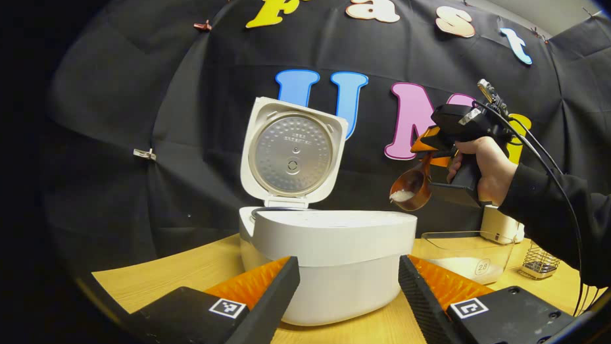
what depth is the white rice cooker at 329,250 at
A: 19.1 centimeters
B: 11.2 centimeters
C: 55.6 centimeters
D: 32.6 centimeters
A
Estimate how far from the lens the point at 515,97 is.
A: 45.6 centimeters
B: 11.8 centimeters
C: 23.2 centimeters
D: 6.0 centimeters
A
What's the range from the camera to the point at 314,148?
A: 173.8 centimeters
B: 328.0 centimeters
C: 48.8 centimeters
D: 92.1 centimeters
C
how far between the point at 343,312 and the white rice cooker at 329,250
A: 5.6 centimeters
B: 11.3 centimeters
B
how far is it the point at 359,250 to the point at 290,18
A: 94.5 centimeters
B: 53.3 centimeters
A
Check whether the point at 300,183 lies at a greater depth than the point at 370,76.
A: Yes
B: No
B
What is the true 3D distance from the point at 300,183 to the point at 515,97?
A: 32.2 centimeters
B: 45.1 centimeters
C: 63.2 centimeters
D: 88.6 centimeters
D
